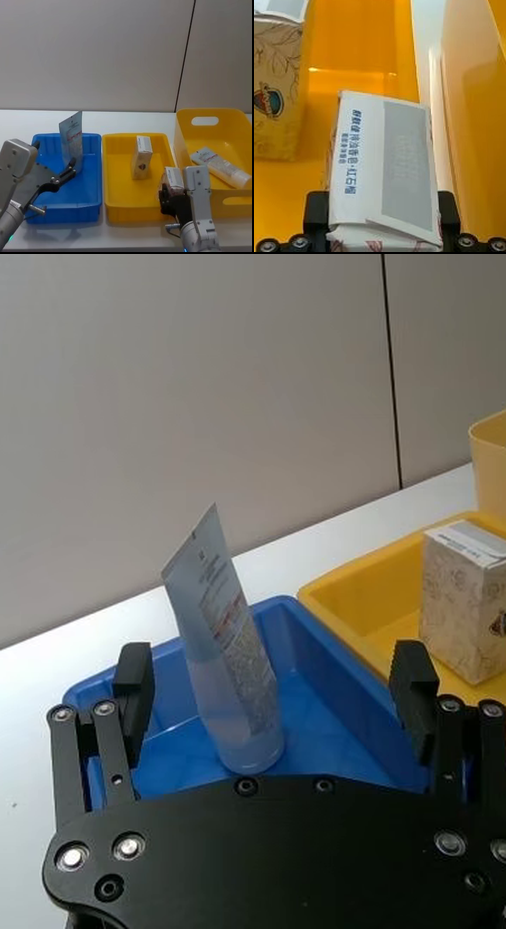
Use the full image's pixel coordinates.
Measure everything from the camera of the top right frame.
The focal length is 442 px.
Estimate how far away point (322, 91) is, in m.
0.313
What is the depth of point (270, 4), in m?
0.195
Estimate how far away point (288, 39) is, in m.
0.202
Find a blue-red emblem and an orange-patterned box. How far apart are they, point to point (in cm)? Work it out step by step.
Blue-red emblem: pixel (265, 99), depth ≈ 23.0 cm
Orange-patterned box: pixel (381, 190), depth ≈ 15.1 cm
Offset across the image ≈ 6.9 cm
Depth offset = 23.0 - 15.1 = 7.9 cm
Straight-line distance = √(offset across the image² + depth offset²) = √(6.9² + 7.9²) = 10.5 cm
